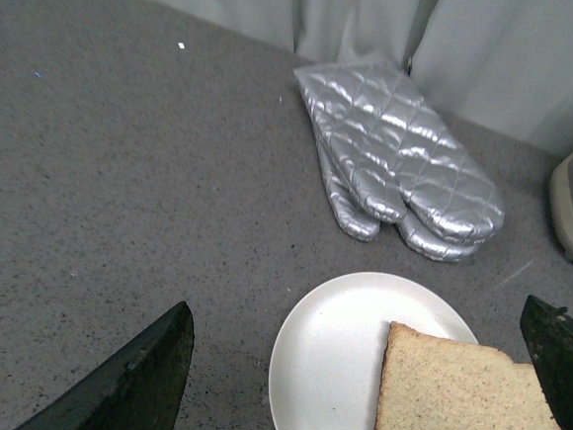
**Question:** How far laterally do the gripper fingers have to travel to be aligned with the bread (cm)?
**Answer:** Right 10.5 cm

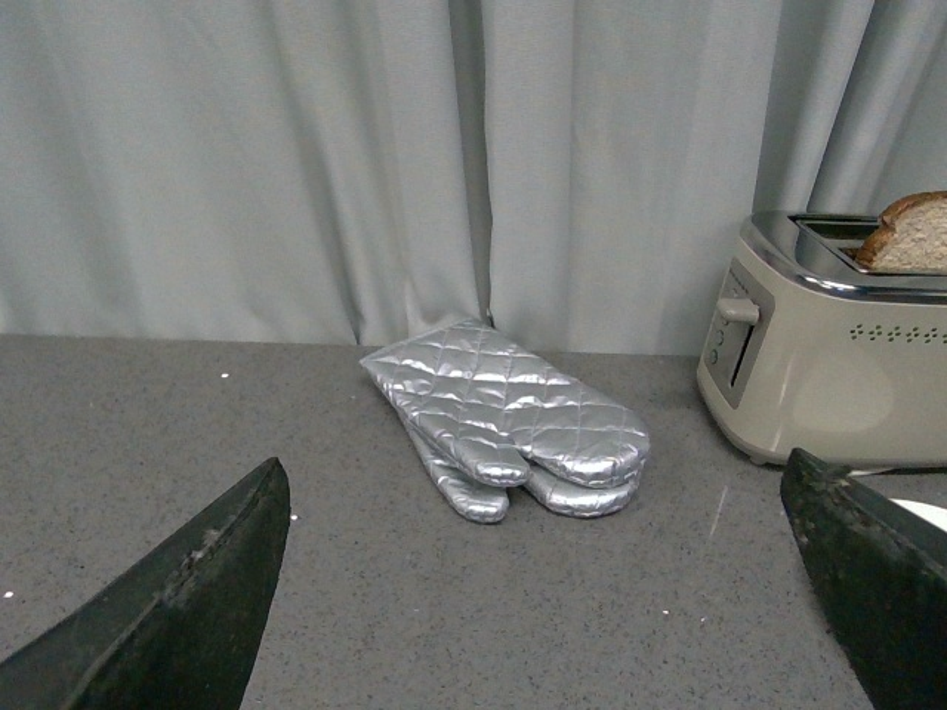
**Question:** How far laterally do the gripper fingers have to travel to be aligned with the toaster (cm)?
**Answer:** Right 26.0 cm

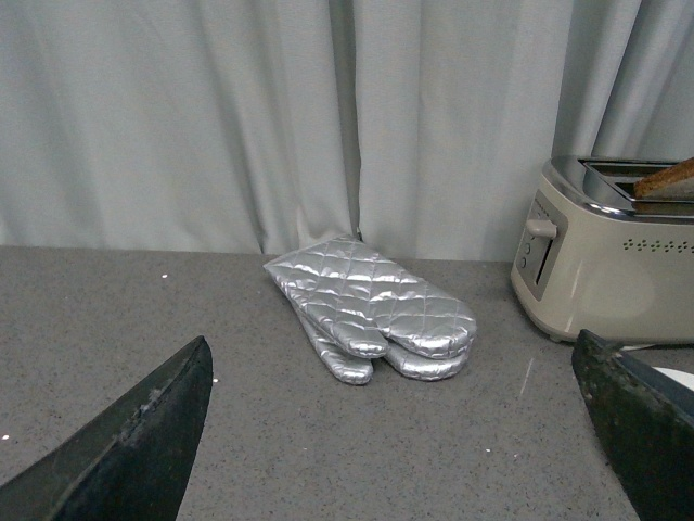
**Question:** How far laterally do the gripper fingers have to travel to be aligned with the toaster (cm)?
**Answer:** Right 26.0 cm

